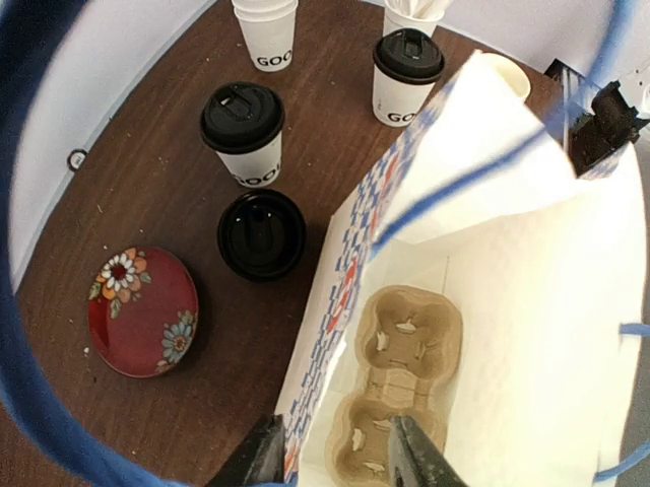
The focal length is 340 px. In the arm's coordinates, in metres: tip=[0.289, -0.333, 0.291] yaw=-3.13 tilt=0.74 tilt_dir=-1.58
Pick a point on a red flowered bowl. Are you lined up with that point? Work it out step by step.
Red flowered bowl: at (143, 301)
Going straight down, the gripper lands at: (332, 379)
Error right in the picture: about -0.226 m
Error up in the picture: about 0.078 m
Picture right, in the arm's axes = (cos(yaw), sin(yaw)) = (cos(-3.13), sin(-3.13)) = (-1.000, -0.012)
Picture up, in the arm's axes = (-sin(yaw), cos(yaw)) = (0.012, -1.000)
Move = error right * picture right + error up * picture up = -0.226 * (-1.000, -0.012) + 0.078 * (0.012, -1.000) = (0.227, -0.075) m
Goal = tip + move = (0.289, -0.333) + (0.227, -0.075) = (0.516, -0.408) m
Distance to move = sqrt(0.227^2 + (-0.075)^2) = 0.239 m
Lined up (within 0.02 m)? 0.239 >= 0.02, so no
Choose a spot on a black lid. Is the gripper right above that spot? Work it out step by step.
Black lid: at (262, 230)
Going straight down, the gripper lands at: (332, 379)
Error right in the picture: about -0.070 m
Error up in the picture: about 0.146 m
Picture right, in the arm's axes = (cos(yaw), sin(yaw)) = (cos(-3.13), sin(-3.13)) = (-1.000, -0.012)
Picture up, in the arm's axes = (-sin(yaw), cos(yaw)) = (0.012, -1.000)
Move = error right * picture right + error up * picture up = -0.070 * (-1.000, -0.012) + 0.146 * (0.012, -1.000) = (0.072, -0.145) m
Goal = tip + move = (0.289, -0.333) + (0.072, -0.145) = (0.361, -0.478) m
Distance to move = sqrt(0.072^2 + (-0.145)^2) = 0.162 m
Lined up (within 0.02 m)? 0.162 >= 0.02, so no
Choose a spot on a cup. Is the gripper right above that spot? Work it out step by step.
Cup: at (409, 61)
Going straight down, the gripper lands at: (332, 379)
Error right in the picture: about 0.085 m
Error up in the picture: about 0.330 m
Picture right, in the arm's axes = (cos(yaw), sin(yaw)) = (cos(-3.13), sin(-3.13)) = (-1.000, -0.012)
Picture up, in the arm's axes = (-sin(yaw), cos(yaw)) = (0.012, -1.000)
Move = error right * picture right + error up * picture up = 0.085 * (-1.000, -0.012) + 0.330 * (0.012, -1.000) = (-0.081, -0.331) m
Goal = tip + move = (0.289, -0.333) + (-0.081, -0.331) = (0.208, -0.664) m
Distance to move = sqrt((-0.081)^2 + (-0.331)^2) = 0.341 m
Lined up (within 0.02 m)? 0.341 >= 0.02, so no
